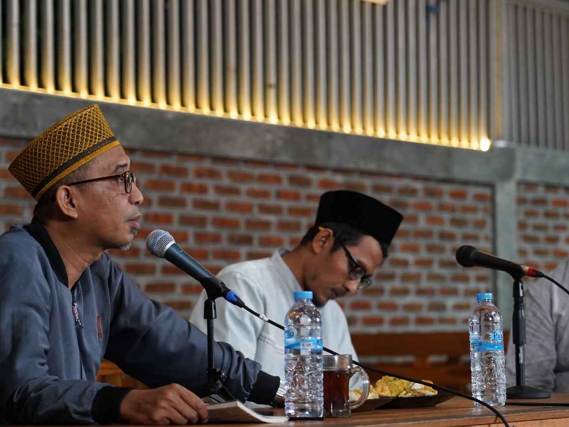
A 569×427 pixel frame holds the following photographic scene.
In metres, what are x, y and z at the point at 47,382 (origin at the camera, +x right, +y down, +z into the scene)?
(-0.44, 0.32, 3.56)

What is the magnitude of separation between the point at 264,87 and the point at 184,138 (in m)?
0.85

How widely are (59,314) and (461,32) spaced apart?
7.43 metres

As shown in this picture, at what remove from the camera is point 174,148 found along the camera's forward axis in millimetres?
8864

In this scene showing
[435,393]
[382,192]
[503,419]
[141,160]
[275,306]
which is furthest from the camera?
[382,192]

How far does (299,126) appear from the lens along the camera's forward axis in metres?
9.77

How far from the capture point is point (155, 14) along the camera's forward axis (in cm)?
895

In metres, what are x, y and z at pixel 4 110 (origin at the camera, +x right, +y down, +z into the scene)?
(-1.19, -0.44, 8.02)

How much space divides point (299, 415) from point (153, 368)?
94cm

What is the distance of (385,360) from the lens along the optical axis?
10.2 metres

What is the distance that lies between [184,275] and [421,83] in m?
2.39

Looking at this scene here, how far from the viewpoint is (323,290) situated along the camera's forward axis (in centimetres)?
583

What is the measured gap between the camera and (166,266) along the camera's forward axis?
8.94 meters

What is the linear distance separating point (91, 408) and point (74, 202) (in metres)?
0.80

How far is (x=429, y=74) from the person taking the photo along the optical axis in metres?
10.9

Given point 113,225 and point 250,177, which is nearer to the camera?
point 113,225

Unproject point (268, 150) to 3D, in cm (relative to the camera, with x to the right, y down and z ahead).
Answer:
(-8, -31, 945)

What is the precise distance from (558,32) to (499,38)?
71cm

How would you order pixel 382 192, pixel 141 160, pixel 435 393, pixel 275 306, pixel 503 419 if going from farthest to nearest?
pixel 382 192 > pixel 141 160 > pixel 275 306 > pixel 435 393 > pixel 503 419

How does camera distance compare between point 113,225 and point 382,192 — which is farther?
point 382,192

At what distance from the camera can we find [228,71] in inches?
369

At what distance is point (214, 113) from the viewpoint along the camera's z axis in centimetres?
926

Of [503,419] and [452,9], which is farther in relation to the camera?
[452,9]
